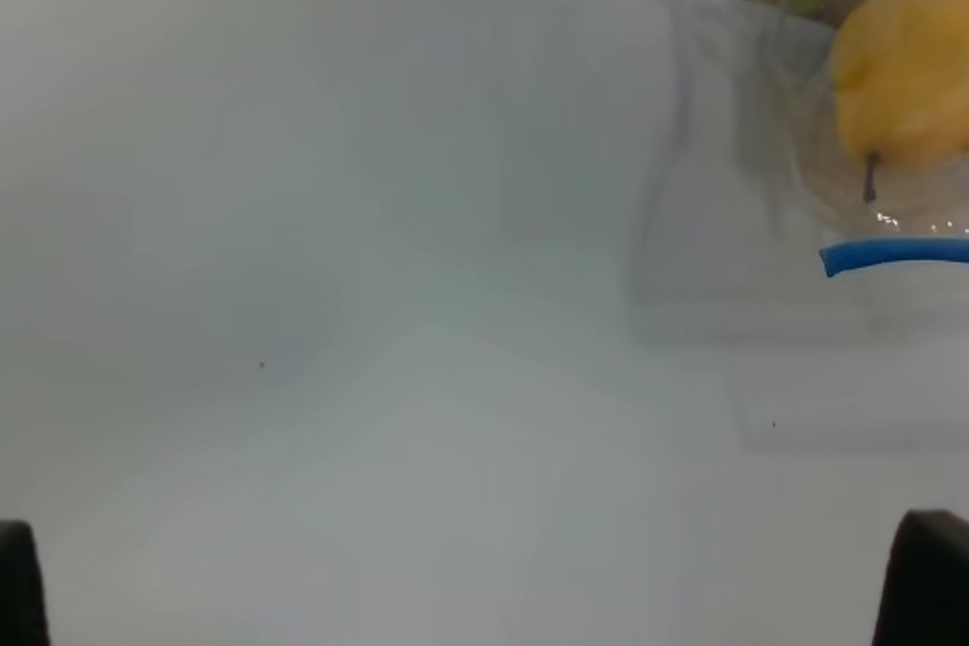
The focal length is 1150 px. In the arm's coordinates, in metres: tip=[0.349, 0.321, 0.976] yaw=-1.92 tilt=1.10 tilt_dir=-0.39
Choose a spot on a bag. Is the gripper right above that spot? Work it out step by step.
Bag: pixel (711, 139)
Going straight down, the gripper lands: below the picture
Offset right in the picture: about 0.136 m
Offset up in the picture: about 0.324 m
Picture right, in the arm's axes = (cos(yaw), sin(yaw)) = (cos(-1.92), sin(-1.92)) = (-0.342, -0.940)
Picture up, in the arm's axes = (-sin(yaw), cos(yaw)) = (0.940, -0.342)
Move = offset right * picture right + offset up * picture up = 0.136 * (-0.342, -0.940) + 0.324 * (0.940, -0.342) = (0.258, -0.239) m
Target = tip + move = (0.349, 0.321) + (0.258, -0.239) = (0.607, 0.082) m
Length of the move = sqrt(0.258^2 + (-0.239)^2) = 0.352 m
Lined up (within 0.02 m)? 0.352 >= 0.02, so no
